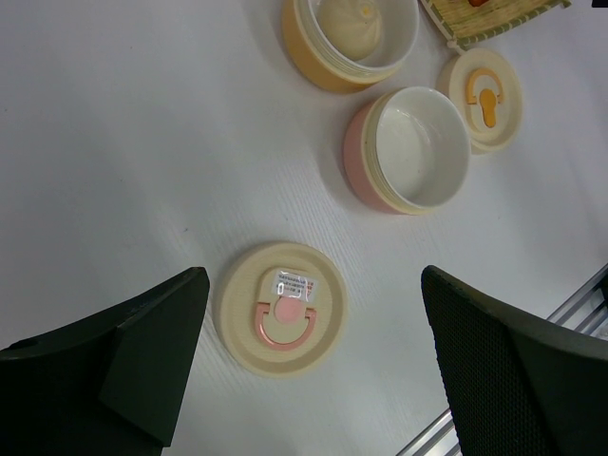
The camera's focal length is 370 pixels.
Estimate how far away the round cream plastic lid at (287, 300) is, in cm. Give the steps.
True size ≈ 11.3 cm
Edge pixels: (236, 360), (325, 257)
Size in pixels = sqrt((325 - 236)^2 + (360 - 257)^2) = 136 px
Depth = focal length * true size / size in pixels = 370 * 11.3 / 136 = 30.7 cm
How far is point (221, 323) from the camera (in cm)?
29.3
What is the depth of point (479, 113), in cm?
40.5
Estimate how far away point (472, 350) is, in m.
0.101
